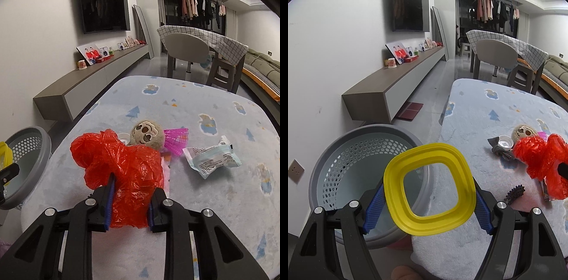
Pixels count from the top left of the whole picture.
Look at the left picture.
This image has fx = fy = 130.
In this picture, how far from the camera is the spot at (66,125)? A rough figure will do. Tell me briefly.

1026 mm or so.

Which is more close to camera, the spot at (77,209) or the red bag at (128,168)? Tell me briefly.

The spot at (77,209) is nearer.

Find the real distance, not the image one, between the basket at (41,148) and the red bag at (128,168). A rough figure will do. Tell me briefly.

approx 255 mm

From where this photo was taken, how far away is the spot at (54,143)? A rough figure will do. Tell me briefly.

Estimated at 892 mm.

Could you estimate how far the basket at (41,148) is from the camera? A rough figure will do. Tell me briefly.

Around 240 mm.

